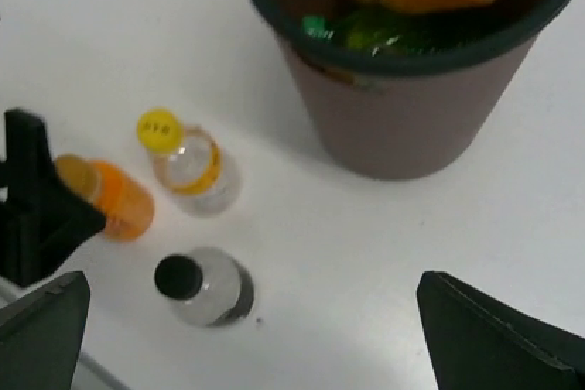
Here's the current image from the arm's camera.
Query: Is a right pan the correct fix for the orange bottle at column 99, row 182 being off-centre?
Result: no
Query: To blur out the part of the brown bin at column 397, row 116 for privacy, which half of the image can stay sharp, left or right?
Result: left
